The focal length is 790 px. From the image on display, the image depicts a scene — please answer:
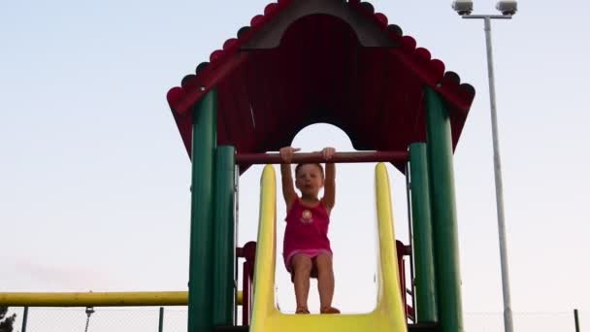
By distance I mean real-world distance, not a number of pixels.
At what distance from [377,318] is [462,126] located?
2.00 m

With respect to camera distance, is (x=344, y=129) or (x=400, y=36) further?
(x=344, y=129)

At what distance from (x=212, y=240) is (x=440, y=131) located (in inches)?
70.6

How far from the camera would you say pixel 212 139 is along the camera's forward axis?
5.61 metres

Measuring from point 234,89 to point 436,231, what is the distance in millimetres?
2081

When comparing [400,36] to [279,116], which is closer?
[400,36]

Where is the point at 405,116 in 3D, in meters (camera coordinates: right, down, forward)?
(0.94, -0.43, 6.73)

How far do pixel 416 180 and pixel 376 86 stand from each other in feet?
5.21

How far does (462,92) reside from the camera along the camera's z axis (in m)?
5.75

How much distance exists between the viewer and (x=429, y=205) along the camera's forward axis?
541 cm

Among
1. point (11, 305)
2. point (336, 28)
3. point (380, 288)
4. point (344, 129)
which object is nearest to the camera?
point (380, 288)

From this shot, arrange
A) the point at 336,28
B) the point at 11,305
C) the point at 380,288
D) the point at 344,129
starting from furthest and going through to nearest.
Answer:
the point at 11,305, the point at 344,129, the point at 336,28, the point at 380,288

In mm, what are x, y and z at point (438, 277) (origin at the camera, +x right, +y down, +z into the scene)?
(962, 746, 5281)

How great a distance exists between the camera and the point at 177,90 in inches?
225

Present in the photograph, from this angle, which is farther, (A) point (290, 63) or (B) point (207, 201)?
(A) point (290, 63)

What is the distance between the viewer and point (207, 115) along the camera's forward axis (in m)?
5.69

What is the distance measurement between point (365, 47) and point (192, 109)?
1.42m

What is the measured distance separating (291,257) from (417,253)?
96 cm

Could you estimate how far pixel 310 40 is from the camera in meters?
6.66

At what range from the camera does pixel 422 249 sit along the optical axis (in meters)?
5.30

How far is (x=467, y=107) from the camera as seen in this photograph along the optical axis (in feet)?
18.9

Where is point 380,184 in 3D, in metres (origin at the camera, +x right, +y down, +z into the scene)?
(0.60, 0.13, 5.50)

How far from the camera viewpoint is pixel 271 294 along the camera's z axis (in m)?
4.94
